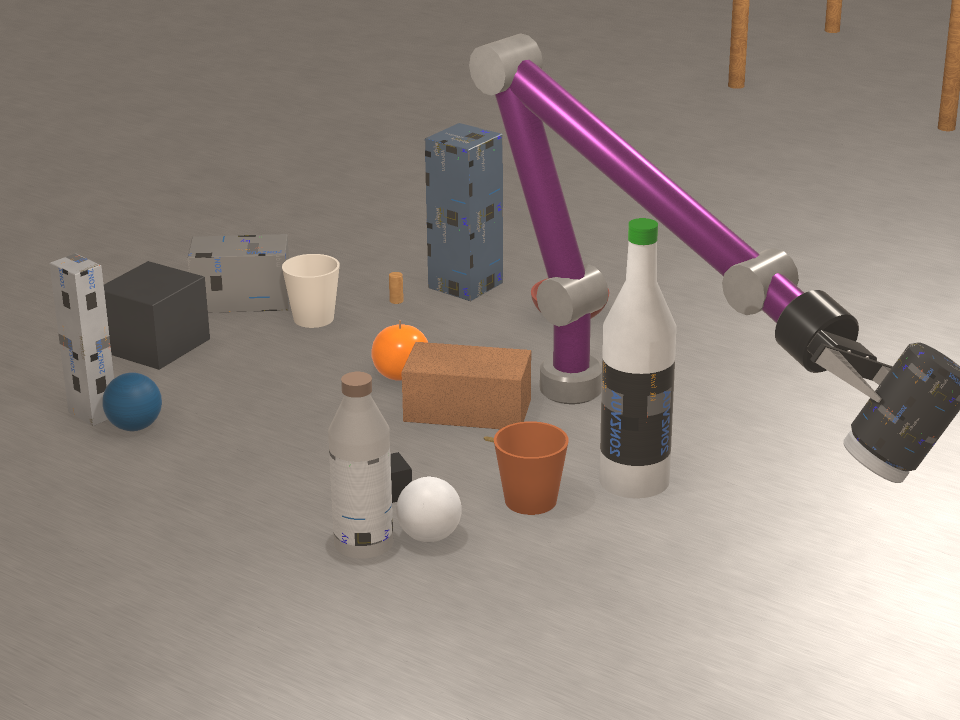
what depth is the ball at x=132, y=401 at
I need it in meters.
I'd estimate 2.06 metres.
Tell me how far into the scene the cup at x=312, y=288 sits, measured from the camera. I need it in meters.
About 2.30 metres.
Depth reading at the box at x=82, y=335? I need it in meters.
I'd estimate 2.05 metres.
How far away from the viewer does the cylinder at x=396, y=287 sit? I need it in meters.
Around 2.38 metres.
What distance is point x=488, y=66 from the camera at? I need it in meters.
2.04 metres, roughly.
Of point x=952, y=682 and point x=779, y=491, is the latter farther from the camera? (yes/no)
yes
